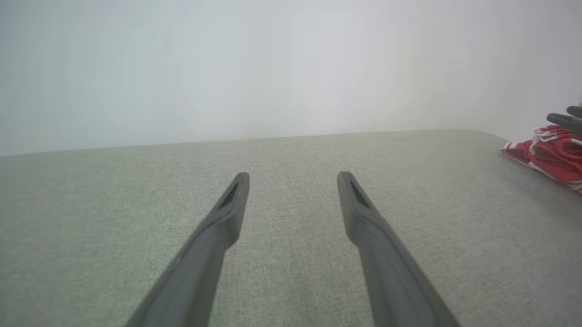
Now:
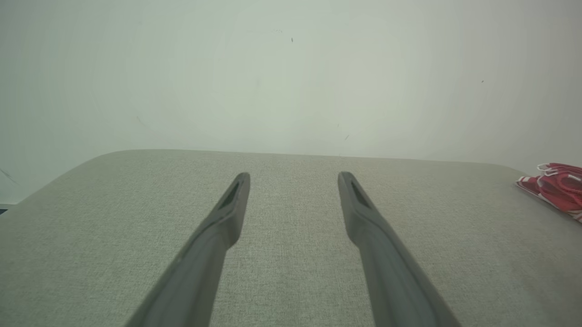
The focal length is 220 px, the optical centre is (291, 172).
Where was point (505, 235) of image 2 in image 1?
[521, 232]
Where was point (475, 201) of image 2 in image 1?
[470, 185]
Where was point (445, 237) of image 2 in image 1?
[456, 256]
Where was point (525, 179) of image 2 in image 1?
[512, 145]
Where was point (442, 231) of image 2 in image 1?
[448, 245]
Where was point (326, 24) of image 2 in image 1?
out of view
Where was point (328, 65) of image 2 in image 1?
[265, 11]
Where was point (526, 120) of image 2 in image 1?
[490, 77]
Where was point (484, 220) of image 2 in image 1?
[490, 212]
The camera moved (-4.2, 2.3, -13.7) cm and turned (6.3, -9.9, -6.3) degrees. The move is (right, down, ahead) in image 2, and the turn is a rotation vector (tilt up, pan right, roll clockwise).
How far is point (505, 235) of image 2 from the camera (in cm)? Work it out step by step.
In image 1: (521, 232)
Lens distortion: too large to triangulate
Estimated depth: about 30.4 cm
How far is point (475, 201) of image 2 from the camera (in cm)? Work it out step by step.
In image 1: (470, 185)
Lens distortion: too large to triangulate
Estimated depth: about 37.2 cm
